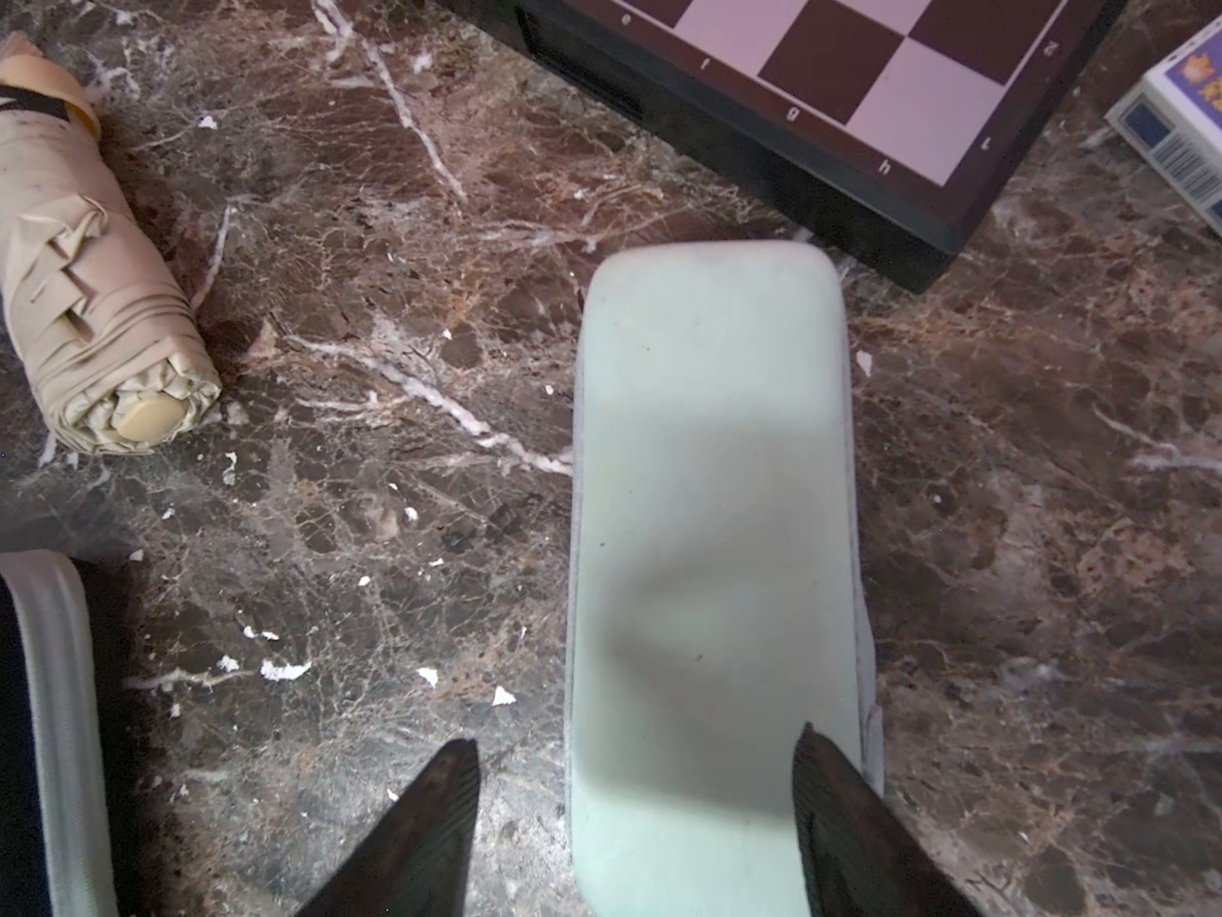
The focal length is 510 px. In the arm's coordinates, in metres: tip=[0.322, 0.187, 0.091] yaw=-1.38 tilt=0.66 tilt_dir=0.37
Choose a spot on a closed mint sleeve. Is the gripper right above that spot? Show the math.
Closed mint sleeve: pixel (711, 493)
Spot straight below the gripper: (650, 715)
Offset right in the picture ≈ 0.016 m
Offset up in the picture ≈ 0.052 m
Picture right, in the arm's axes = (cos(yaw), sin(yaw)) = (cos(-1.38), sin(-1.38)) = (0.190, -0.982)
Picture up, in the arm's axes = (-sin(yaw), cos(yaw)) = (0.982, 0.190)
Move = offset right × picture right + offset up × picture up = 0.016 × (0.190, -0.982) + 0.052 × (0.982, 0.190) = (0.054, -0.006) m
Goal = tip + move = (0.322, 0.187) + (0.054, -0.006) = (0.376, 0.181) m
Length of the move = √(0.054² + (-0.006)²) = 0.054 m
Lined up (within 0.02 m)? 0.054 ≥ 0.02, so no
